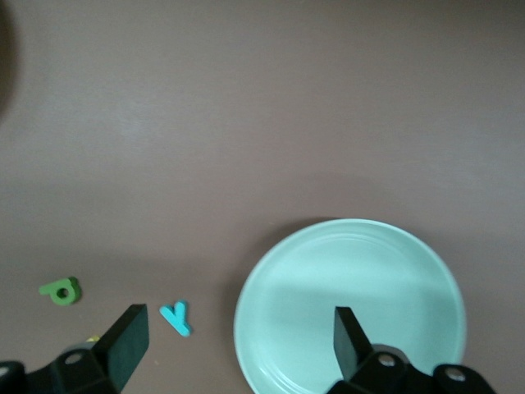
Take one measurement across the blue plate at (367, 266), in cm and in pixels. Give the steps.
Physical size: about 19.3 cm
Opposite edges: (234, 324), (455, 282)
Apparent size = sqrt((455 - 234)^2 + (324 - 282)^2) = 225 px
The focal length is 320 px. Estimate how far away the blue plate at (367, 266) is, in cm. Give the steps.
Distance = focal length * physical size / apparent size = 320 * 19.3 / 225 = 27.4 cm
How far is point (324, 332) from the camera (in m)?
0.294
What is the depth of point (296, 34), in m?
0.284
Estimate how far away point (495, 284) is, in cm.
29.5
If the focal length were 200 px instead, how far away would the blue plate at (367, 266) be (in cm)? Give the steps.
Distance = focal length * physical size / apparent size = 200 * 19.3 / 225 = 17.2 cm
